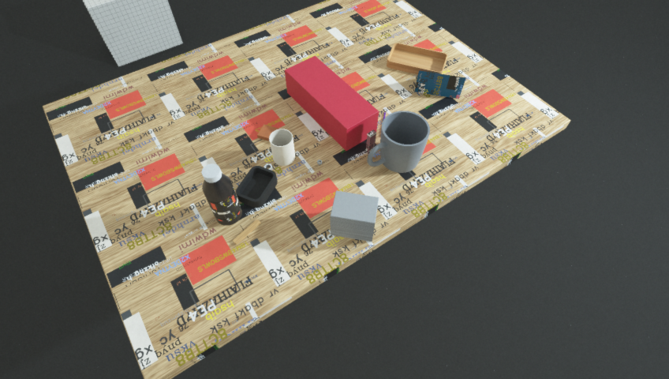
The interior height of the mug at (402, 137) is 8.8 cm.
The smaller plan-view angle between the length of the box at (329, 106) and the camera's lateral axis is 53°.
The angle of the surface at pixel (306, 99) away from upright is 0°.
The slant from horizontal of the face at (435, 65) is 0°.
